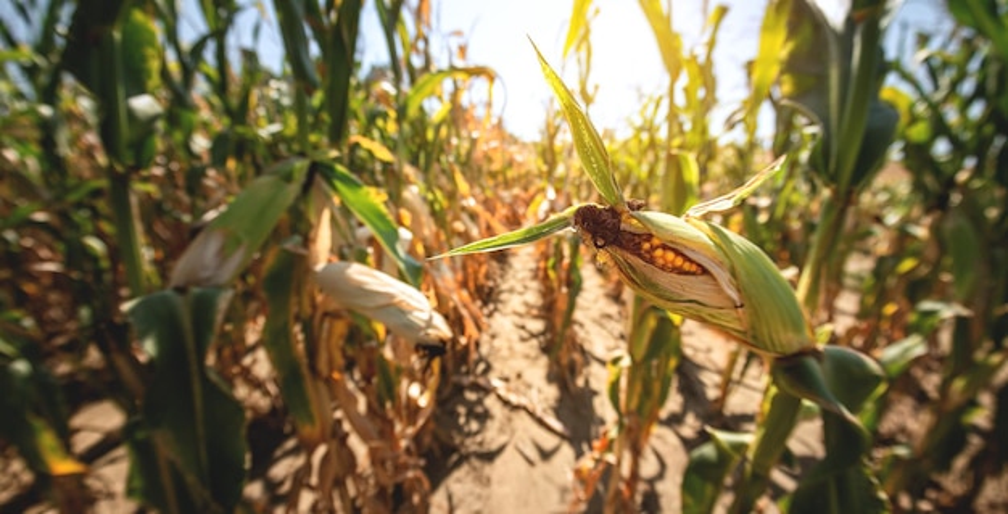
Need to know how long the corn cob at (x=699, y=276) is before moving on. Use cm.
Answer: 20.2 centimeters.
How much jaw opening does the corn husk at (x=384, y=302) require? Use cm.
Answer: 5.5 centimeters.
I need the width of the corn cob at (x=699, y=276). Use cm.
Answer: 7.0 centimeters.
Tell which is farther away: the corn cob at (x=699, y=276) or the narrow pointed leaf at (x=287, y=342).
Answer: The narrow pointed leaf.
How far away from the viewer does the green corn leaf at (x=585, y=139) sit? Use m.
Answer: 0.324 meters.
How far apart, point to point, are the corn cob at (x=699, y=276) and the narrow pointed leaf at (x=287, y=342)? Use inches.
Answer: 22.6 inches.
